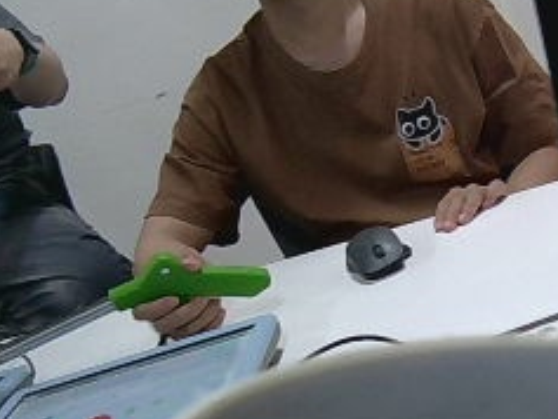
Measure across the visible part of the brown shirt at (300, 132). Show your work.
Actual size ≈ 48.8 cm
Edges: (156, 194), (518, 40)
Size in the image = √((518 - 156)² + (194 - 40)²) = 393 px
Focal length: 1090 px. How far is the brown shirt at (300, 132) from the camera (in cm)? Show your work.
Depth = focal length · actual size / size in the image = 1090 · 48.8 / 393 = 135.3 cm
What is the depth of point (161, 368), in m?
1.08
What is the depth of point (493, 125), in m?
1.32
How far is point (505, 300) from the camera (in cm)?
97.5
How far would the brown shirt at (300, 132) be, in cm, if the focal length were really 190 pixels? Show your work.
Depth = focal length · actual size / size in the image = 190 · 48.8 / 393 = 23.6 cm
